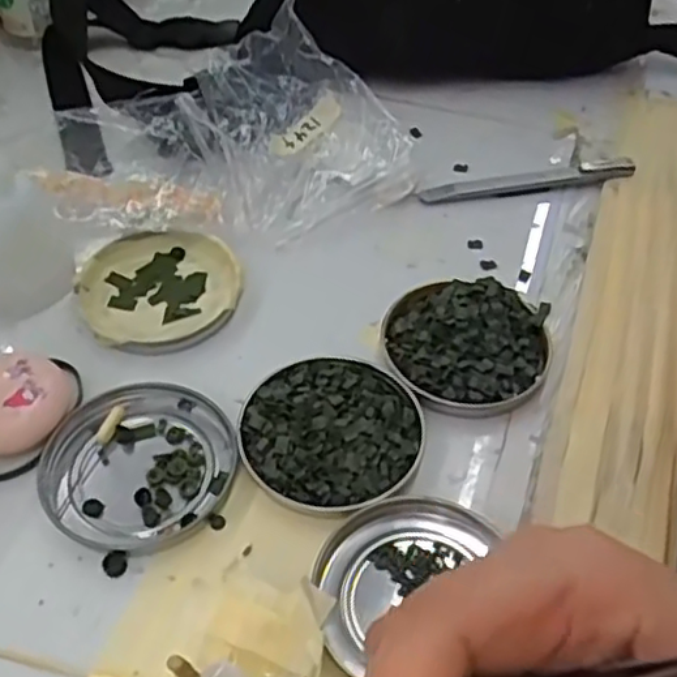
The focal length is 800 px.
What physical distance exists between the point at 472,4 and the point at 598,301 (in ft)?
0.855

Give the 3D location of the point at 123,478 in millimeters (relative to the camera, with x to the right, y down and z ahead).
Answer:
(-91, 59, 338)

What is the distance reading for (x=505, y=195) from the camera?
0.463 meters

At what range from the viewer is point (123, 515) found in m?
0.326

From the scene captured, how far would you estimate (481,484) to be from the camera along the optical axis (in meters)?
0.335

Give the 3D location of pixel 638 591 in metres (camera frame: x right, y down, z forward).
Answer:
(0.064, 0.054, 0.169)

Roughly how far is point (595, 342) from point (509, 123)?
186 millimetres

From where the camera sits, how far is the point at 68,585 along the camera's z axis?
0.306 metres

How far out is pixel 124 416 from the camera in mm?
356

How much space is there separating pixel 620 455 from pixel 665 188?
7.47 inches

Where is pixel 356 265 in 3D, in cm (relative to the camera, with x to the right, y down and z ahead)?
(1.0, -3.9, 42.5)

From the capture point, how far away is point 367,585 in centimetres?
30.9

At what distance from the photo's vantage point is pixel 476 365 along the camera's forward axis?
367mm

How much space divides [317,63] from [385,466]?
25.3 cm

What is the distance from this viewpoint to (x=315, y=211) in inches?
17.10

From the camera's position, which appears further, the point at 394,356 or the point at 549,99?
the point at 549,99

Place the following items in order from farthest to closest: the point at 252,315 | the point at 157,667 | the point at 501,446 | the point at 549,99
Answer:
the point at 549,99 > the point at 252,315 > the point at 501,446 > the point at 157,667

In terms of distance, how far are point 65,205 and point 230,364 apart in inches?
5.56

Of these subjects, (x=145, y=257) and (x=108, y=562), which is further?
(x=145, y=257)

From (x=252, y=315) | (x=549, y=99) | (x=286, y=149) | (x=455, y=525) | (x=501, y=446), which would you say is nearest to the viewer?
(x=455, y=525)

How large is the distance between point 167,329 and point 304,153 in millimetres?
134

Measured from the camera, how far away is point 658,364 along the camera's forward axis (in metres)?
0.380

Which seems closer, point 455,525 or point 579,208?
point 455,525
